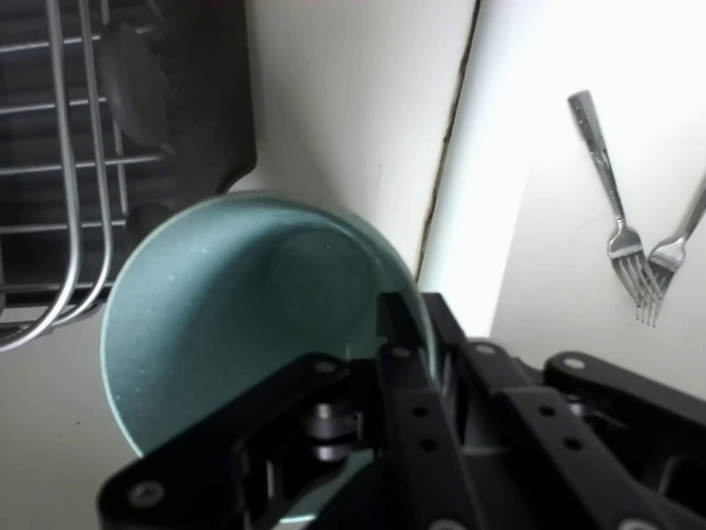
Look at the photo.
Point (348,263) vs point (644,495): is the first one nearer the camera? no
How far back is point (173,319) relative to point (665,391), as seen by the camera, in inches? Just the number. 2.4
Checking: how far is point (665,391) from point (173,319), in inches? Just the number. 5.5
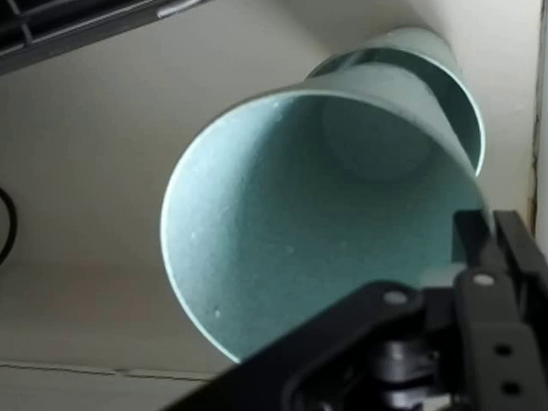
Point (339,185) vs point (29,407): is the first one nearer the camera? yes
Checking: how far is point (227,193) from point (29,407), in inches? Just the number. 12.1
